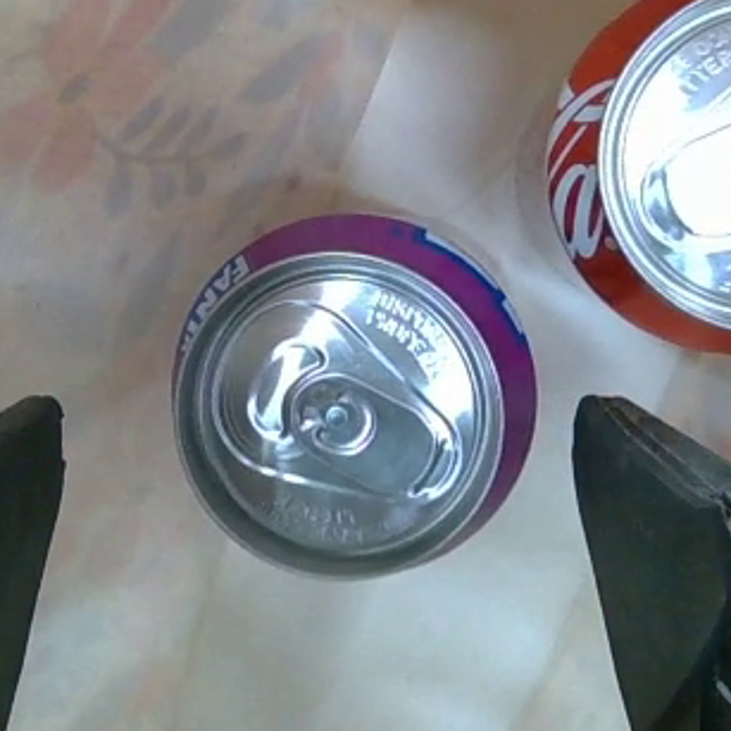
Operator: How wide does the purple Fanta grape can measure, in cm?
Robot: 6.0
